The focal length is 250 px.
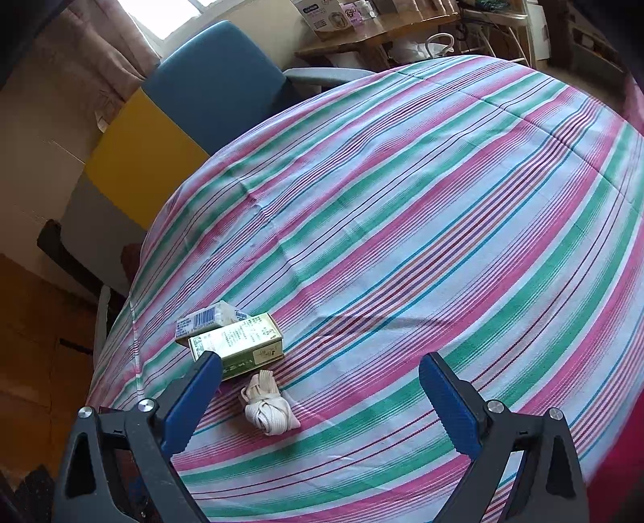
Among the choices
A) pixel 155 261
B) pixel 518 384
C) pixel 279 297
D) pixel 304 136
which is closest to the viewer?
pixel 518 384

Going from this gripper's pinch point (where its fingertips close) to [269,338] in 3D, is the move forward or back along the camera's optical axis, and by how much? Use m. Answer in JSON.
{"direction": "forward", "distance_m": 0.056}

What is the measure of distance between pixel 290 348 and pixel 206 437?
0.486 feet

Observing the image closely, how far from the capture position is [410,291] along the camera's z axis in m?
0.177

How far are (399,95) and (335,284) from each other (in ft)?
0.998

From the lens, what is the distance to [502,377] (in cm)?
11.8

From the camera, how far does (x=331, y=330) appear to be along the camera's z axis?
196mm

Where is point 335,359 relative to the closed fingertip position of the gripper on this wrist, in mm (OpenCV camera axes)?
(10, 23, 55)

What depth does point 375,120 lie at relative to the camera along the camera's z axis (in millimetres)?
270

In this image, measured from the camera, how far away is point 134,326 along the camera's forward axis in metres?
0.386

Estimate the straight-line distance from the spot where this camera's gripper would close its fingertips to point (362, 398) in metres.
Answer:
0.063

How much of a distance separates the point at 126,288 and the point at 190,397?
3.799 ft

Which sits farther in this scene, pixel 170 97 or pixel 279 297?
pixel 170 97

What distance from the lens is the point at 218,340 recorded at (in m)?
0.177

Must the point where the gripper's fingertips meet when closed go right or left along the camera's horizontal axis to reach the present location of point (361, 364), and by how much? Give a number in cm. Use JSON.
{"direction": "right", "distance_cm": 2.9}

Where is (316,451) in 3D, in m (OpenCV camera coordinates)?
(-0.003, 0.130, 0.157)

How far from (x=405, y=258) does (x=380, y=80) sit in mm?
350

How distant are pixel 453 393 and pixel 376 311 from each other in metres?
0.108

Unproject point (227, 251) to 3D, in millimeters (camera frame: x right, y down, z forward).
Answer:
(-123, -40, 309)

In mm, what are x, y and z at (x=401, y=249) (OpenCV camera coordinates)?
(66, -27, 193)

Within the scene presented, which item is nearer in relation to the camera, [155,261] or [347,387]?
[347,387]

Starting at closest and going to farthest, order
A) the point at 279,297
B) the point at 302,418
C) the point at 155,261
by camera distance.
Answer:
the point at 302,418 → the point at 279,297 → the point at 155,261

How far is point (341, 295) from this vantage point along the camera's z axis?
0.205 meters

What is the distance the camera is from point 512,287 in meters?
0.136

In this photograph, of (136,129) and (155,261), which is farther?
(136,129)

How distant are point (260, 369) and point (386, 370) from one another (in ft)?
0.366

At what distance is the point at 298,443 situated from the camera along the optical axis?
166mm
